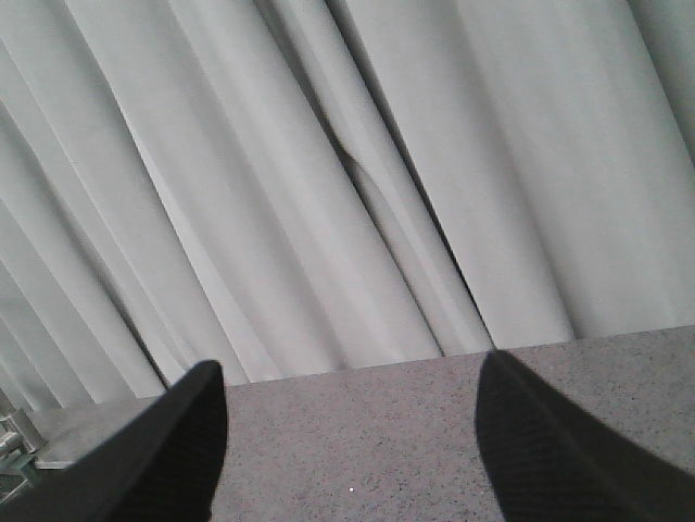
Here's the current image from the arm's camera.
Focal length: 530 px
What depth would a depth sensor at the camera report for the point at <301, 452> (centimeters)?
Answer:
65.3 cm
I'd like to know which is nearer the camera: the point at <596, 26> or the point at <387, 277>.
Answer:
the point at <596, 26>
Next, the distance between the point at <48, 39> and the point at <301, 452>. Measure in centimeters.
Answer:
66.1 cm
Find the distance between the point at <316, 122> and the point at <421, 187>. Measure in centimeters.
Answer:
16.0 cm
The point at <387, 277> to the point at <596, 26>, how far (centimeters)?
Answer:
36.8 cm
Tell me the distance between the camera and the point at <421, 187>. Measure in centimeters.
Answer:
63.6 cm
